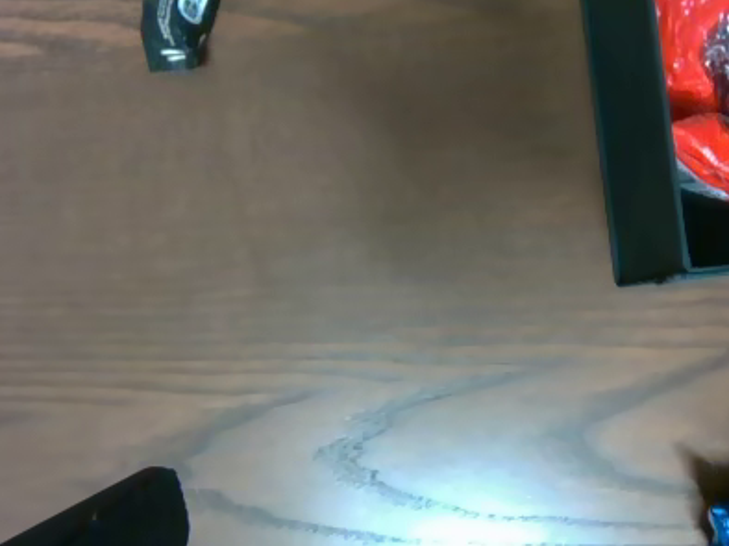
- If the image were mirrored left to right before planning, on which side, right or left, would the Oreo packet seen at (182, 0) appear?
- right
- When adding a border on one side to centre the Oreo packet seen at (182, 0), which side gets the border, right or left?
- left
